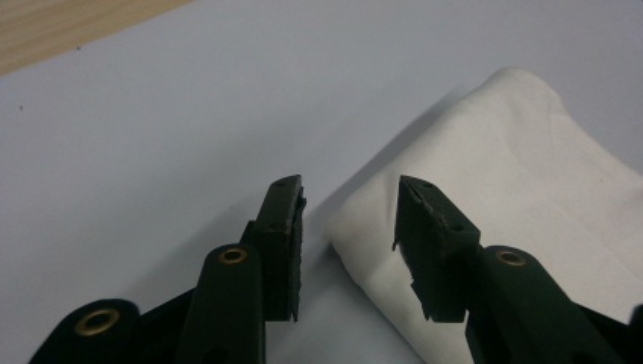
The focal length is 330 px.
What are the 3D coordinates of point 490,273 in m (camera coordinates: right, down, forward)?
(0.032, 0.018, 0.063)

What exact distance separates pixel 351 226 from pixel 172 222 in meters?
0.078

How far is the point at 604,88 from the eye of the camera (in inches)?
8.79

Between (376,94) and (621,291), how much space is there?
137 millimetres

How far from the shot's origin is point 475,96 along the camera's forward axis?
148 mm

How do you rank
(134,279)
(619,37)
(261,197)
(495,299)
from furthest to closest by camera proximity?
(619,37) → (261,197) → (134,279) → (495,299)

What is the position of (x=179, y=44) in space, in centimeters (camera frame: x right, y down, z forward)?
(-8.2, -7.9, 18.9)

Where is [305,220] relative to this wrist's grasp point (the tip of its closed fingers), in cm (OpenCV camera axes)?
(-1.7, 0.9, 3.1)

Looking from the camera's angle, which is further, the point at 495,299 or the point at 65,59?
the point at 65,59

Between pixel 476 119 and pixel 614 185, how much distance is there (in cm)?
6.6

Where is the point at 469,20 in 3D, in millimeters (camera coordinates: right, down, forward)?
(110, -120, 243)

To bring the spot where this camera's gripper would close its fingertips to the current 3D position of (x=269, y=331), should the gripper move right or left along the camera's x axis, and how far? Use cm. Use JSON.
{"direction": "left", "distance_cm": 2.9}

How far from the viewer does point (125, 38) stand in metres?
0.185

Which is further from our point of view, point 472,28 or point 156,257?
point 472,28

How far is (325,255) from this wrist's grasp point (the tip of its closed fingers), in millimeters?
34

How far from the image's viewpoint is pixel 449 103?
19.5 cm

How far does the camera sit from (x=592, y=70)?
0.762 feet

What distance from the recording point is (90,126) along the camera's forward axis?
0.153 m

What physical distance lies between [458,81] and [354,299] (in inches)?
6.04

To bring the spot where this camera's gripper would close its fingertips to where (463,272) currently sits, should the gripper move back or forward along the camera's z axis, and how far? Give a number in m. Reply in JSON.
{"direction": "back", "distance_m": 0.043}

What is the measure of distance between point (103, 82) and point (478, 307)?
0.192m

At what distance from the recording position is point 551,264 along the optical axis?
0.108 metres

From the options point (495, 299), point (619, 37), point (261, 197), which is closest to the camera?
point (495, 299)

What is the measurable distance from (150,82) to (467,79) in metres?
0.187

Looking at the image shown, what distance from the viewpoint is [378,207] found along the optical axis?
10.4cm

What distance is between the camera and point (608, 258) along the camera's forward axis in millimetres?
122

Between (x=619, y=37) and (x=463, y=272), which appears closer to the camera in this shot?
(x=463, y=272)
